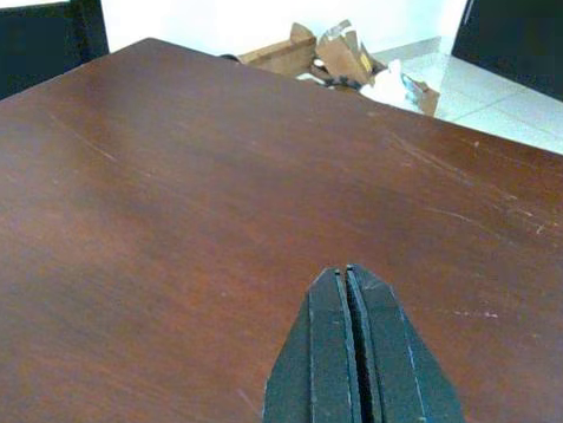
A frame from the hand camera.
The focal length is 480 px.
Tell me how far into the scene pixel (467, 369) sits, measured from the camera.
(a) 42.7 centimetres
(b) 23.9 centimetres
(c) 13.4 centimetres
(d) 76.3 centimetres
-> b
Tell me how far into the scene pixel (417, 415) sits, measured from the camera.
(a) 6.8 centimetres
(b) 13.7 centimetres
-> a
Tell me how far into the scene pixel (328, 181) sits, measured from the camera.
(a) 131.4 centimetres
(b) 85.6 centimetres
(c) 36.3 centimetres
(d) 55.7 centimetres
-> c
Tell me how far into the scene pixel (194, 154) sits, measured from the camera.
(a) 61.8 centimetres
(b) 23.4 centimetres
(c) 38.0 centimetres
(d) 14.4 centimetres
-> c
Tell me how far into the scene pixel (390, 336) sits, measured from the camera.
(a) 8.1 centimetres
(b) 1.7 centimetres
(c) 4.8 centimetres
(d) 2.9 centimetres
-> a
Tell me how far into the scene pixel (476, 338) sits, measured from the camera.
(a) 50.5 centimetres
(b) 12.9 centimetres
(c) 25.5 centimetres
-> c
